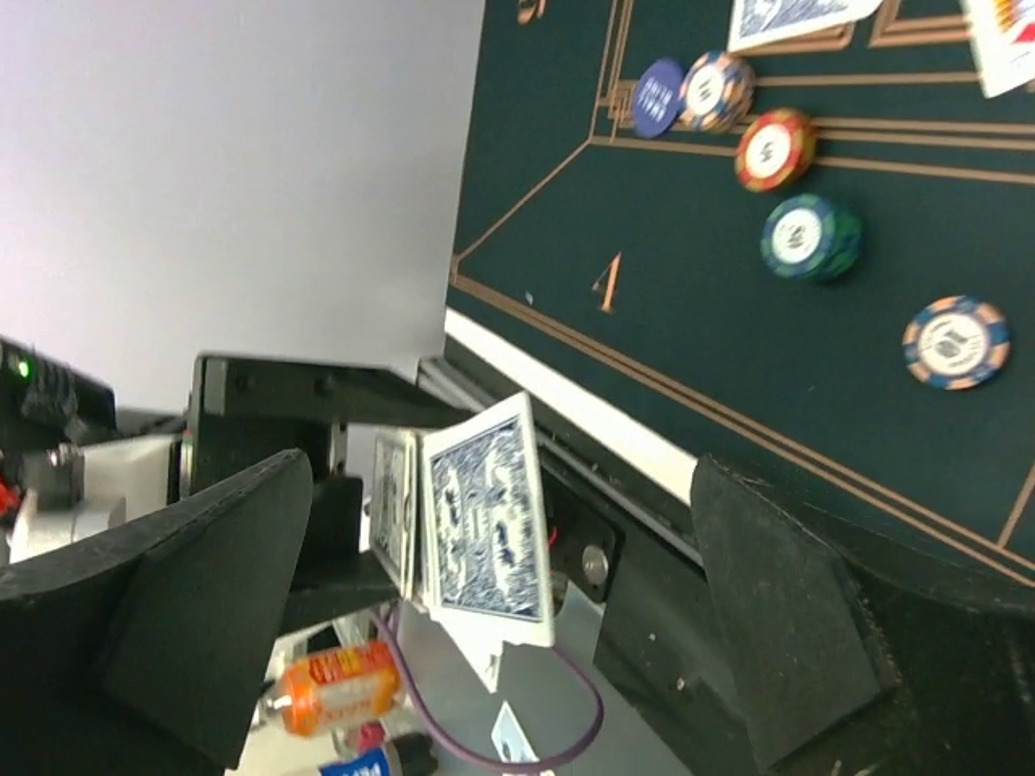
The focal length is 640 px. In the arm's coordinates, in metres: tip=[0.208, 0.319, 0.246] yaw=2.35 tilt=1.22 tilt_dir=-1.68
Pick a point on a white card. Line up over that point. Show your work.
White card: at (487, 550)
Going straight down, the gripper lands at: (988, 416)
Offset right in the image ≈ -0.034 m
Offset up in the image ≈ -0.032 m
Image right, in the arm's axes = (cos(yaw), sin(yaw)) = (cos(2.35), sin(2.35)) = (-0.703, 0.711)
Image up, in the arm's axes = (-sin(yaw), cos(yaw)) = (-0.711, -0.703)
Move = offset right · image right + offset up · image up = -0.034 · (-0.703, 0.711) + (-0.032) · (-0.711, -0.703) = (0.047, -0.002) m
Goal = tip + move = (0.208, 0.319) + (0.047, -0.002) = (0.255, 0.317) m
Length of the move = √(0.047² + (-0.002)²) = 0.047 m
Lined up before moving (within 0.02 m)? 0.047 ≥ 0.02, so no
